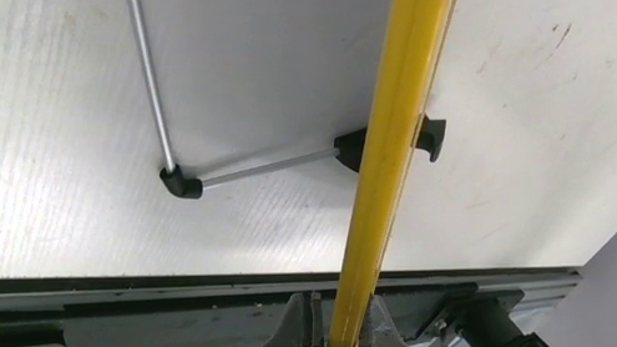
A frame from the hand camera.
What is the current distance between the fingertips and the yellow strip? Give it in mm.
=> 91 millimetres
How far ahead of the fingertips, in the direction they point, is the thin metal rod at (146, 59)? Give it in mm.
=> 115 millimetres
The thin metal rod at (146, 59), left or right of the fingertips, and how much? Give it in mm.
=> Left: 83 millimetres
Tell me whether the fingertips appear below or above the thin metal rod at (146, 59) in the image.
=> Below
